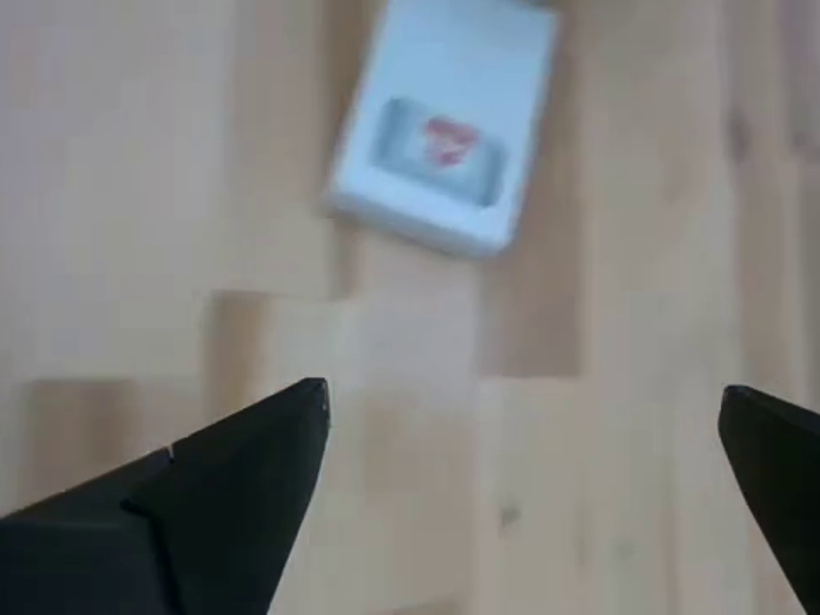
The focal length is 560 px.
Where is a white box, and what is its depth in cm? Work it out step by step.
Location: (431, 169)
Opposite edges: (359, 90), (535, 140)
Size in pixels = sqrt((535 - 359)^2 + (140 - 90)^2) = 183 px
Real size ≈ 6.1 cm
Depth = focal length * real size / size in pixels = 560 * 6.1 / 183 = 18.7 cm
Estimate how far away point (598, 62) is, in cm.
23.3
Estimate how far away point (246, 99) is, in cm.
17.1
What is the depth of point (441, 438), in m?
0.187
